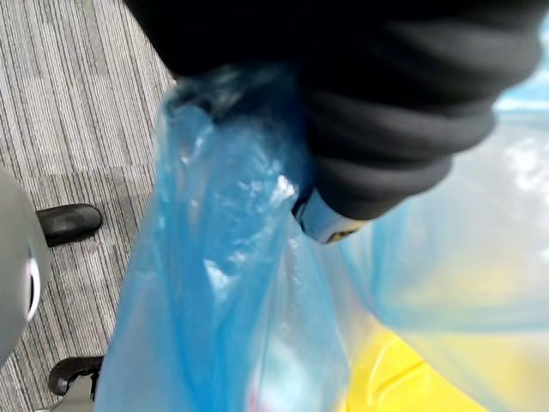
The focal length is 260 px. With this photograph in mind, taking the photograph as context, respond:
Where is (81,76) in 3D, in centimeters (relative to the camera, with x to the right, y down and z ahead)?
(-41.5, -28.0, 53.2)

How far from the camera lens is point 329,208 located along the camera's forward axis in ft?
0.272

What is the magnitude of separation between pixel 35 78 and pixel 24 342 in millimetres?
516

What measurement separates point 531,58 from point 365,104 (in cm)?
2.6

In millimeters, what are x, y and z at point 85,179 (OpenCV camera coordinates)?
(-404, -68, 532)

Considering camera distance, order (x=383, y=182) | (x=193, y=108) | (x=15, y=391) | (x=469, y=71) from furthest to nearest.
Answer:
(x=15, y=391), (x=193, y=108), (x=383, y=182), (x=469, y=71)

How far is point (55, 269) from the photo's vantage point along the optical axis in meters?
0.514

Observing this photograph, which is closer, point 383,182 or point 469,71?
point 469,71

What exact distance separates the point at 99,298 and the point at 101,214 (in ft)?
0.578

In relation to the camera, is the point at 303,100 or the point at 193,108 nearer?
the point at 303,100

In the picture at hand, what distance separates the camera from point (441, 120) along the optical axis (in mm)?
49

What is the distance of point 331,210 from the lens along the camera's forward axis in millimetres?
84

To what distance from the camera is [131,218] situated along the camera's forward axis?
56.4 centimetres

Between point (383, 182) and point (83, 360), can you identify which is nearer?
point (383, 182)

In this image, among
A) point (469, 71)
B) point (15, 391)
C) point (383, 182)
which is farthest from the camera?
point (15, 391)

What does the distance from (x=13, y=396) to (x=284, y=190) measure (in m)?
0.756

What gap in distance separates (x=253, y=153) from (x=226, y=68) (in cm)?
2.5

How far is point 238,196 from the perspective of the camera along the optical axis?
0.091 metres

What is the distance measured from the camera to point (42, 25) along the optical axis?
20.01 inches

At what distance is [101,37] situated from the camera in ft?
1.795

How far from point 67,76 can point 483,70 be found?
719mm

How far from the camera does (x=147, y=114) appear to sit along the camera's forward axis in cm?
57.8

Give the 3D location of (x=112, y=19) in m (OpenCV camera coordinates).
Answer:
(-0.366, -0.416, 0.555)
